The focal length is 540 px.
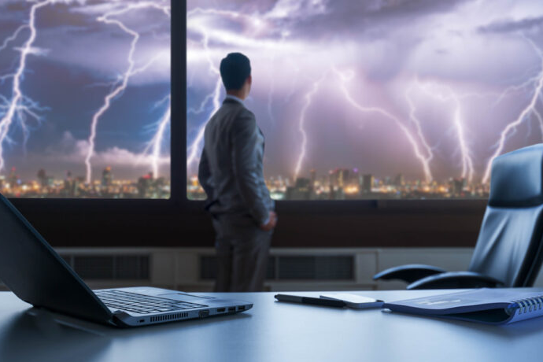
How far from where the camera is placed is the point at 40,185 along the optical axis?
3.25 meters

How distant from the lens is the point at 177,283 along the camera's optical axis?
10.1ft

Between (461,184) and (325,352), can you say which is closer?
(325,352)

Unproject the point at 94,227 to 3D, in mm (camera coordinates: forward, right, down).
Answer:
(3171, -1041, 271)

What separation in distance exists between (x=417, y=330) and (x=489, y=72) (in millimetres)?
2845

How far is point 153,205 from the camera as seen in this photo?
321cm

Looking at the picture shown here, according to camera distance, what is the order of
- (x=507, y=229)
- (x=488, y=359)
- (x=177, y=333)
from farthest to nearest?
(x=507, y=229)
(x=177, y=333)
(x=488, y=359)

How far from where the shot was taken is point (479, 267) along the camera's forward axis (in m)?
2.08

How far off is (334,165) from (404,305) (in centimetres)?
240

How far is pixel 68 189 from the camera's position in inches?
127

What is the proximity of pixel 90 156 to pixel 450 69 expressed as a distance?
2212mm

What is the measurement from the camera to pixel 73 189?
3234mm

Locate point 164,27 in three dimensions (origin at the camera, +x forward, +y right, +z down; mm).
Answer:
(3249, -650, -931)

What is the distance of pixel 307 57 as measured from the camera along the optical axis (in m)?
3.21

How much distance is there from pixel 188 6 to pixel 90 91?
784 millimetres

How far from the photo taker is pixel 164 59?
10.7ft

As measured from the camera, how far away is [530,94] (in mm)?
3237

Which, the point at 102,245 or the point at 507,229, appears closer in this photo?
the point at 507,229

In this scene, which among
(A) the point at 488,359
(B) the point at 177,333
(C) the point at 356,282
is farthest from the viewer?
(C) the point at 356,282

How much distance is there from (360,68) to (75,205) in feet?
6.20

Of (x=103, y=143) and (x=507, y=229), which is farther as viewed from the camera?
(x=103, y=143)

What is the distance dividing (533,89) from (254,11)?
1738mm

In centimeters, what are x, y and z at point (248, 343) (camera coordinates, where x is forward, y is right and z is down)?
(66, -3, 20)
